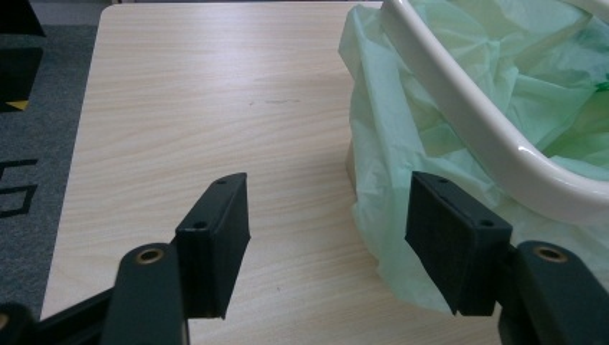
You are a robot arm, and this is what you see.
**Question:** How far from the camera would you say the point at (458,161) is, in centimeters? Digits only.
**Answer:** 12.6

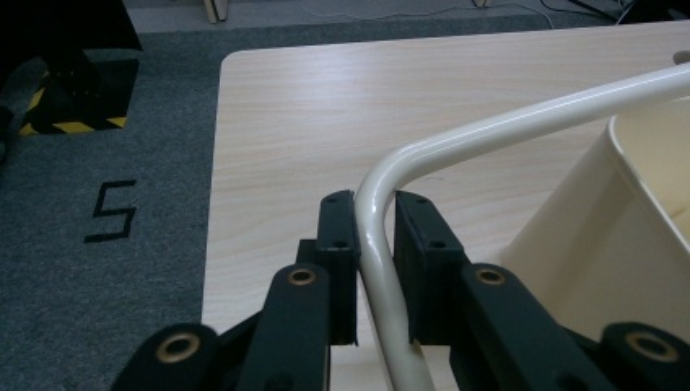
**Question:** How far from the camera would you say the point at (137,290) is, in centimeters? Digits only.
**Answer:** 89.4

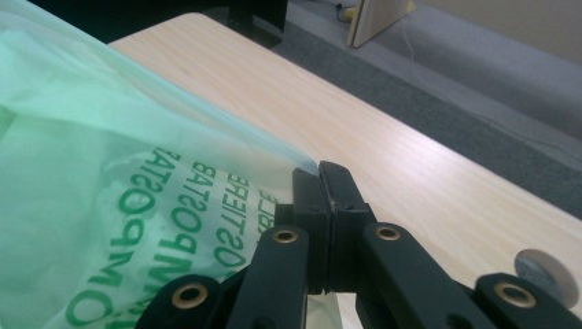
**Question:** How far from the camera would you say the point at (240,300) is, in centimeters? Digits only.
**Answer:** 5.4

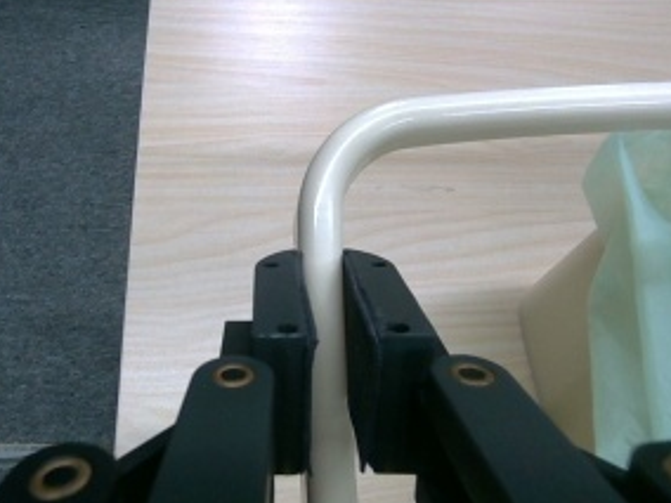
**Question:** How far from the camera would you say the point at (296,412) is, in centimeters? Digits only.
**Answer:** 7.9

